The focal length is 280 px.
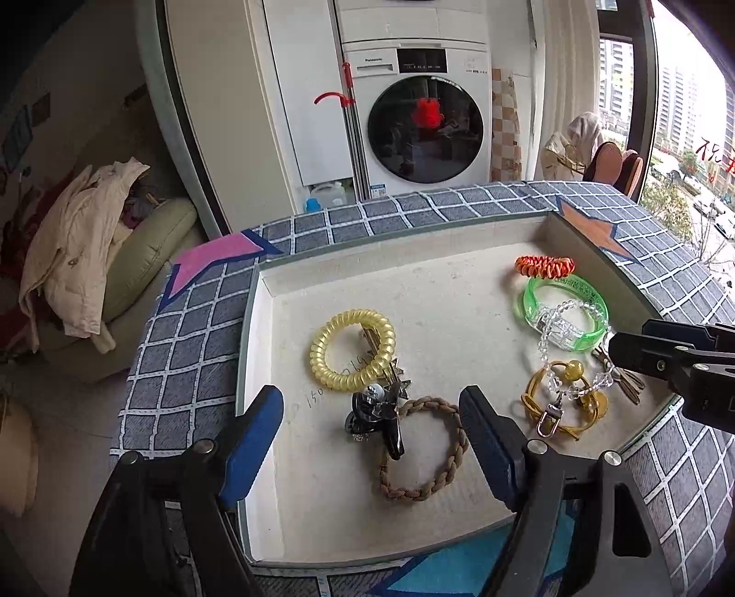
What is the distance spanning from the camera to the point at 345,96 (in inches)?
28.85

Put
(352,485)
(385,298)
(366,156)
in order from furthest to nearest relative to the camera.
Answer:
(366,156) > (385,298) > (352,485)

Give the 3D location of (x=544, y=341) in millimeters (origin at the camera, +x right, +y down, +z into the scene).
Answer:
(111, 18, 156)

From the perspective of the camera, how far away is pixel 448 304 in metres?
0.207

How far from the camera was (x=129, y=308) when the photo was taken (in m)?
0.631

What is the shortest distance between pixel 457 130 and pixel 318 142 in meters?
0.582

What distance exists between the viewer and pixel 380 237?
0.230m

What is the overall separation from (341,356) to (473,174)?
125.6 cm

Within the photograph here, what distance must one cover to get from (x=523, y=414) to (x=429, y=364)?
0.067m

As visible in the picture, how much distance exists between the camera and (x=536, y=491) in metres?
0.051

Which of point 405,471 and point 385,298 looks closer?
point 405,471

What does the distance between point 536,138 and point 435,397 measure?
1.575 meters

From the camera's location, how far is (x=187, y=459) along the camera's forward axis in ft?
0.202

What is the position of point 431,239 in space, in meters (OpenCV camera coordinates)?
(0.052, -0.064, 0.236)

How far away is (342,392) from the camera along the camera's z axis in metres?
0.169

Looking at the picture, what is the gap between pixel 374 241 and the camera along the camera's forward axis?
0.749 feet

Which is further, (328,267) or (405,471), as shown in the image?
(328,267)
